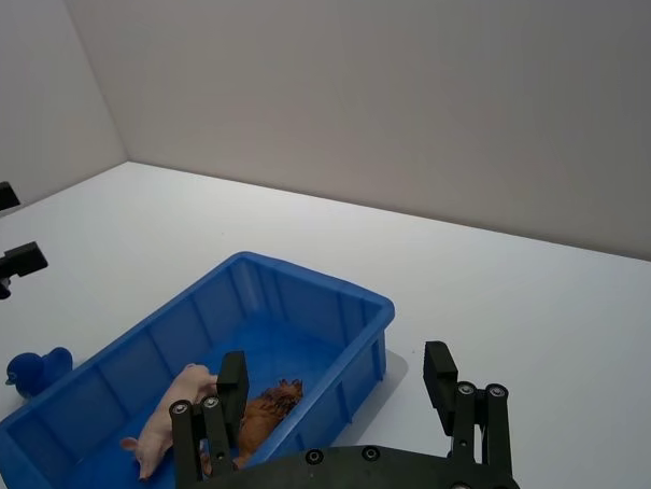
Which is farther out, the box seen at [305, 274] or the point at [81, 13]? The point at [81, 13].
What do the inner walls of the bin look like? They are smooth panels divided by evenly spaced vertical ridges.
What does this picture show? A black robot gripper is over a blue plastic bin holding a toy pig and a brown animal figure, on a white table with a small blue toy beside the bin.
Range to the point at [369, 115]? 21.0 in.
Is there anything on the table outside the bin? Yes, a small blue toy.
